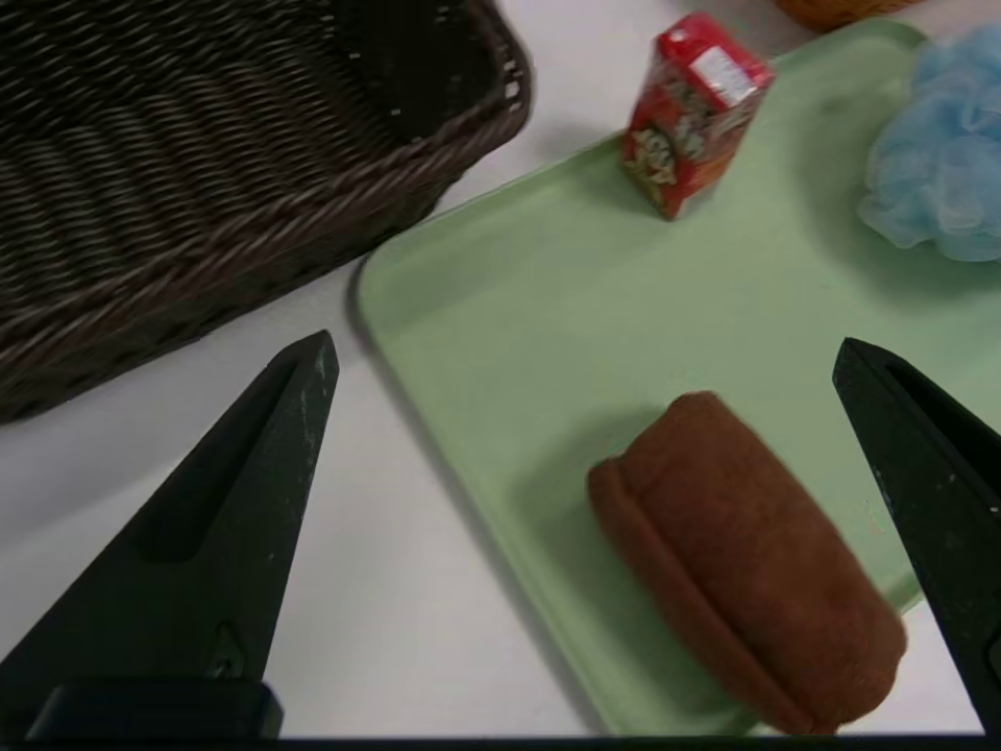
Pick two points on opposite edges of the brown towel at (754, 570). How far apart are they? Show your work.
Physical size ≈ 7.2 cm
Edges: (675, 634), (825, 514)
Size in the image = √((825 - 675)² + (634 - 514)²) = 192 px
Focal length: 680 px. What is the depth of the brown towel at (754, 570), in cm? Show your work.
Distance from the camera = focal length · physical size / size in the image = 680 · 7.2 / 192 = 25.5 cm
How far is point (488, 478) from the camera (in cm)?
30.4
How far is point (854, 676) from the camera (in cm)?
22.7
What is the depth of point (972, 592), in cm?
8.5
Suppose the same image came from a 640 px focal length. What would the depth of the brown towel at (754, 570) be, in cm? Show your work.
Distance from the camera = focal length · physical size / size in the image = 640 · 7.2 / 192 = 24.0 cm
